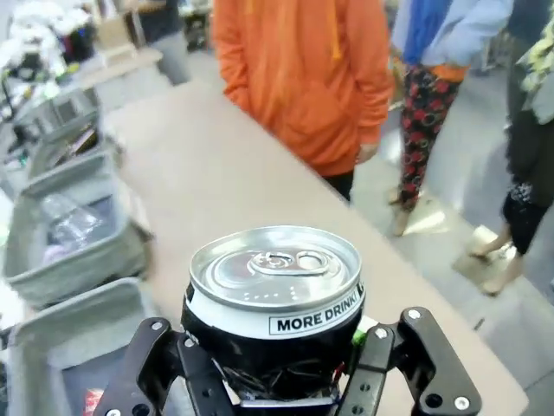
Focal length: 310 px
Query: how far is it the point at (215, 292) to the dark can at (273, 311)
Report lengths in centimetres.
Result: 1.9
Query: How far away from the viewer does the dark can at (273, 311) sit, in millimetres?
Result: 89
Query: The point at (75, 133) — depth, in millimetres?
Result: 761
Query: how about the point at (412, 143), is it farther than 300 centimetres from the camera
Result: No
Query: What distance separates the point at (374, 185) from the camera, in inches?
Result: 73.5
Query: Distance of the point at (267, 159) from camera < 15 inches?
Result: No
